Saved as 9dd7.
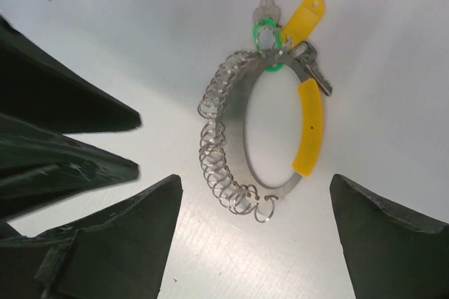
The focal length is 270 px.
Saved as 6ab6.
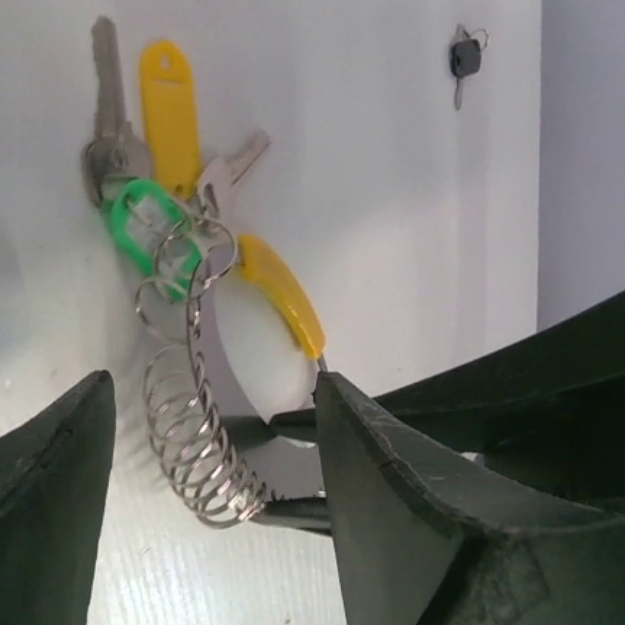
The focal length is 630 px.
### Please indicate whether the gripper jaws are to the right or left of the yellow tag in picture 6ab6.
right

